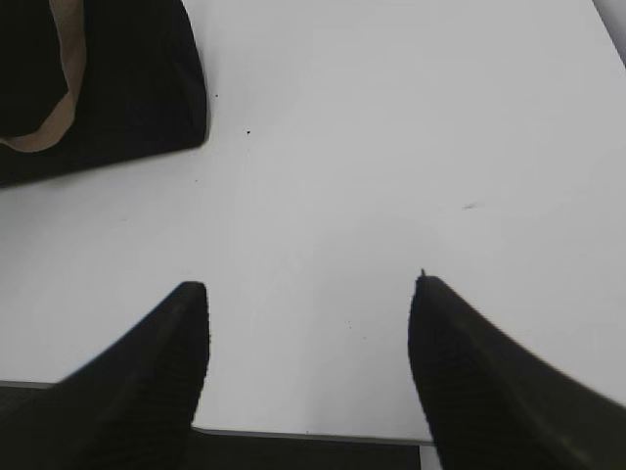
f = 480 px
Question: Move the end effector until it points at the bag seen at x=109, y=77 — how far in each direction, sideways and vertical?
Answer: Left: 0.16 m / up: 0.01 m

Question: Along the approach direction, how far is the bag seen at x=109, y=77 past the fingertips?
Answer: 0.32 m

